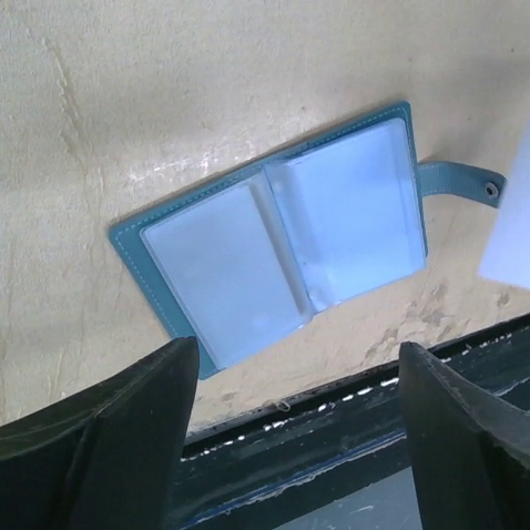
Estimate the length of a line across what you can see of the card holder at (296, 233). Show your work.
True span: about 17.0 cm
Edges: (152, 306), (433, 163)
Span in the image = sqrt((433 - 152)^2 + (306 - 163)^2) = 315 px
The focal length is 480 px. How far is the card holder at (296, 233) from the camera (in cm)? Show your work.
Distance from the camera = focal length * true span / span in the image = 480 * 17.0 / 315 = 25.9 cm
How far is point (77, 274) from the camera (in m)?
0.21
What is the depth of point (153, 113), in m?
0.20
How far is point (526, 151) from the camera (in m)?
0.18
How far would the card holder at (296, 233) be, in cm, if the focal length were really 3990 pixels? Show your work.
Distance from the camera = focal length * true span / span in the image = 3990 * 17.0 / 315 = 215.3 cm
